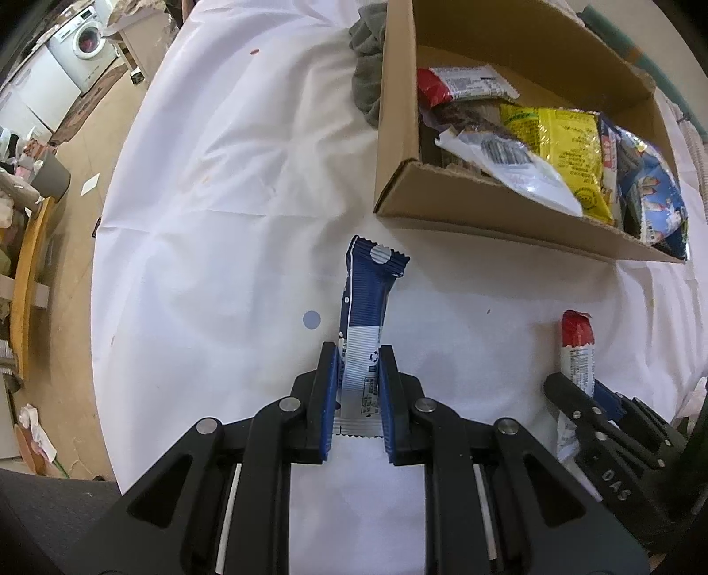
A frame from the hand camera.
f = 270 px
Would you say the spot at <304, 355> or the spot at <392, 378> is farther from the camera? -> spot at <304, 355>
Which is further off, the spot at <453, 363> or the spot at <429, 414>? -> spot at <453, 363>
Please compare the spot at <575, 184> and the spot at <544, 297> and say which is nearer to the camera. -> spot at <575, 184>
How far apart, point to point, are the spot at <516, 240> and the spot at <575, 184> (cm)? -> 6.6
please estimate depth for the spot at <516, 240>
Use cm. -> 17.1
Work out how far the spot at <429, 414> is from the spot at <304, 355>. Use cm. -> 9.0
